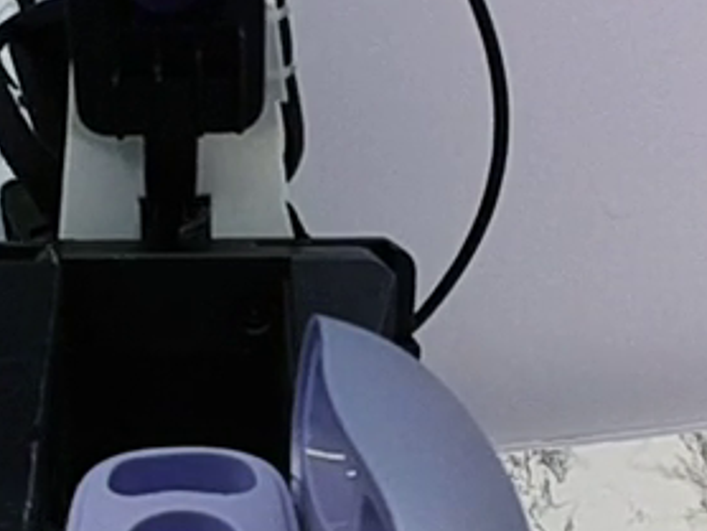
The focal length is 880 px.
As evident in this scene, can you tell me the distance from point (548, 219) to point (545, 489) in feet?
0.65

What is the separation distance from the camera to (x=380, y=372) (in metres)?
0.09

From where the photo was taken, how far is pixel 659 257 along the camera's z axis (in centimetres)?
66.8

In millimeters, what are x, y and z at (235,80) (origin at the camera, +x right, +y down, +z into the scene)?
(-21, -33, 155)

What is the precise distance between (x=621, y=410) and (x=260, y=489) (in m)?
0.68

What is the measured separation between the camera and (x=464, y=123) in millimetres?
629

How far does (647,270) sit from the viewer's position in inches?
26.47

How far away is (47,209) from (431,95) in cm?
37.4

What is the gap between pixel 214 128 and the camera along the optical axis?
0.16 meters

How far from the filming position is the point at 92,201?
0.18 metres

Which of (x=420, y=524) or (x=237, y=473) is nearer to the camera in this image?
(x=420, y=524)

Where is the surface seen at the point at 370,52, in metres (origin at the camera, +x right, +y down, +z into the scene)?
(0.014, -0.150, 0.610)

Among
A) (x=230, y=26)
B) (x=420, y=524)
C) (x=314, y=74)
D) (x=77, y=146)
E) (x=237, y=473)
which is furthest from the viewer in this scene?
(x=314, y=74)

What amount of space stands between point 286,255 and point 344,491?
0.289 feet

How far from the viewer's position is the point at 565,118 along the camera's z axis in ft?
2.06

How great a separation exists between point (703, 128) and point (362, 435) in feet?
2.02

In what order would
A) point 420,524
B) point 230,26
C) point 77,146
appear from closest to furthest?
1. point 420,524
2. point 230,26
3. point 77,146

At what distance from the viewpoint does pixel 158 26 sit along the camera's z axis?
0.15m

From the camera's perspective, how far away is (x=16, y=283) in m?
0.15

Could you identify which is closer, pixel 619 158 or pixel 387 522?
pixel 387 522

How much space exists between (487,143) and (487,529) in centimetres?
57.7

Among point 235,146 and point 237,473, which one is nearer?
point 237,473

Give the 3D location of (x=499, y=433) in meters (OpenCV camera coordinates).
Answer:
(0.127, 0.141, 0.735)
